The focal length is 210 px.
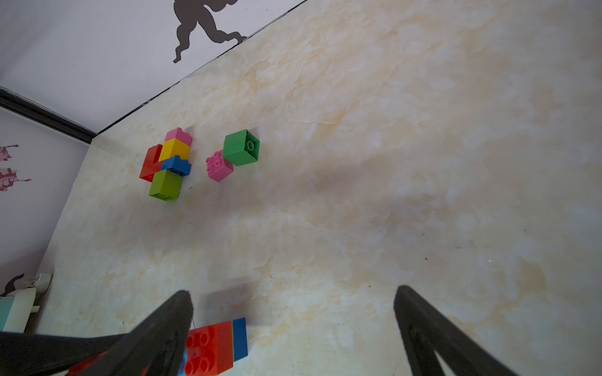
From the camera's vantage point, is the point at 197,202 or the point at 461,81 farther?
the point at 197,202

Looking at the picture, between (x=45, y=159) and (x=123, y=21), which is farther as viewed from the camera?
(x=45, y=159)

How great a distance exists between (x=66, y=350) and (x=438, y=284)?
0.243m

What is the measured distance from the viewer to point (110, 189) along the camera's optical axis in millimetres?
496

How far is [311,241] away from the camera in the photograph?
0.223 meters

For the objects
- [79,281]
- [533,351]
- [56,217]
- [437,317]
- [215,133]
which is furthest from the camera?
[56,217]

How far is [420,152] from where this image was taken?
20.3 cm

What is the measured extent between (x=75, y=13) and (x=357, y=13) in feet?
1.847

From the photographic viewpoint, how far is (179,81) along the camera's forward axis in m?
0.567

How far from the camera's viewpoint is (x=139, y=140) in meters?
0.512

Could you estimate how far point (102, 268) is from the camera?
1.289ft

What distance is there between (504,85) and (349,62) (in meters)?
0.166

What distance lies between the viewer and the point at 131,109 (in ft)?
2.113

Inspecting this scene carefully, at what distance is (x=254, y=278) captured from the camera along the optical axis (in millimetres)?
239

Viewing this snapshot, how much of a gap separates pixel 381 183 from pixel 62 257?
0.694 m

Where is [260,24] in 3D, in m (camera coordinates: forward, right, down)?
(0.456, -0.071, -0.315)

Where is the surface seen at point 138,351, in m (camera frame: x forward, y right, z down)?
(0.065, -0.048, 0.049)
